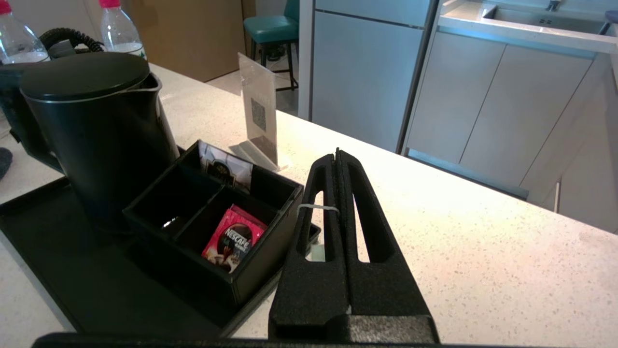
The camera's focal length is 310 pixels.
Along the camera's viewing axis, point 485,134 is 55 in out.
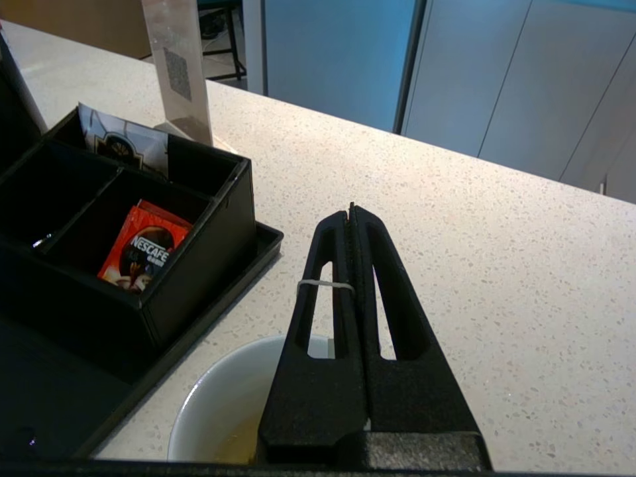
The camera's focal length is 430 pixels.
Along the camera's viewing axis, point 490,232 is 15 in out.
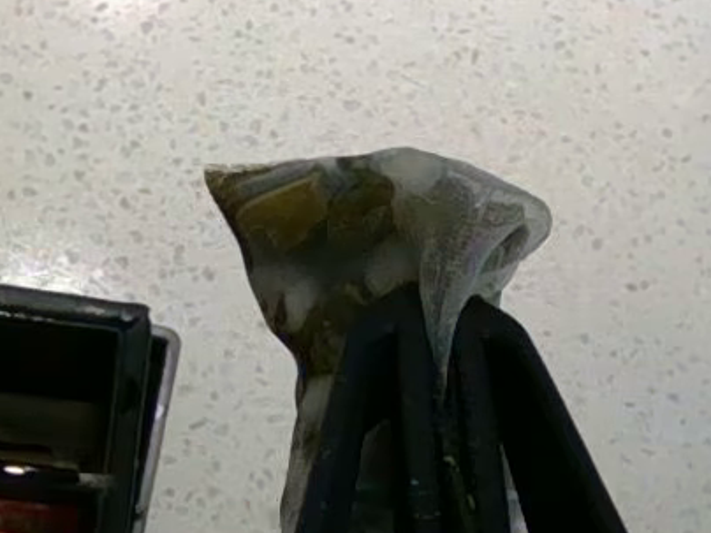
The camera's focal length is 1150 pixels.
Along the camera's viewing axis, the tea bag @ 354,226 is 6 in out.
